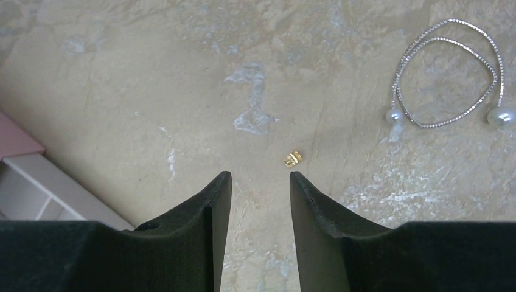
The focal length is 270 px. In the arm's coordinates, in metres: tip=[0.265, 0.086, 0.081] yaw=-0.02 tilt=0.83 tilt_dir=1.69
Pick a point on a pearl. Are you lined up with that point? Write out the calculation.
Pearl: at (502, 115)
Going straight down, the gripper lands at: (274, 162)
Gap right in the picture: about 0.169 m
Gap up in the picture: about 0.037 m
Picture right, in the arm's axes = (cos(yaw), sin(yaw)) = (cos(-0.02), sin(-0.02)) = (1.000, -0.020)
Picture up, in the arm's axes = (-sin(yaw), cos(yaw)) = (0.020, 1.000)
Move = gap right * picture right + gap up * picture up = 0.169 * (1.000, -0.020) + 0.037 * (0.020, 1.000) = (0.170, 0.034) m
Goal = tip + move = (0.265, 0.086) + (0.170, 0.034) = (0.435, 0.120) m
Distance to move = sqrt(0.170^2 + 0.034^2) = 0.173 m
Lined up (within 0.02 m)? 0.173 >= 0.02, so no
